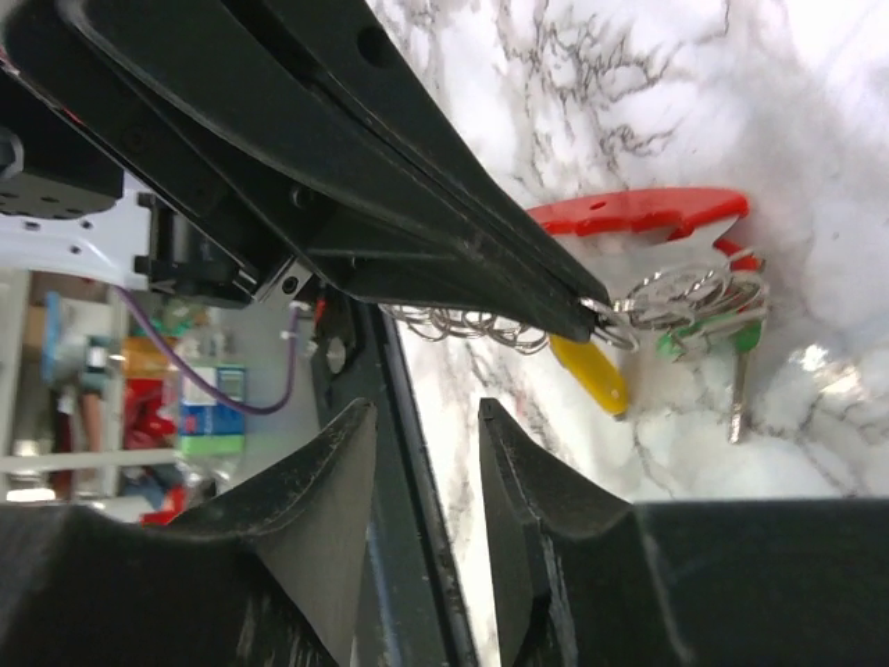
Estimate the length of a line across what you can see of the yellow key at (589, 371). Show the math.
Physical span ≈ 1.3 cm
Edges: (579, 381), (605, 358)
Span in pixels = √((605 − 579)² + (381 − 358)²) = 35 px
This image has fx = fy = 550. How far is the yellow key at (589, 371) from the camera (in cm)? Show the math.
Distance = focal length × physical span / span in pixels = 550 × 1.3 / 35 = 20.4 cm
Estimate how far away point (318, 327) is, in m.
0.479
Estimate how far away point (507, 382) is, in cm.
27.6
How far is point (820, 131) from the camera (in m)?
0.159
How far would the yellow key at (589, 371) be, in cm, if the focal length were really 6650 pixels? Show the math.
Distance = focal length × physical span / span in pixels = 6650 × 1.3 / 35 = 247.0 cm
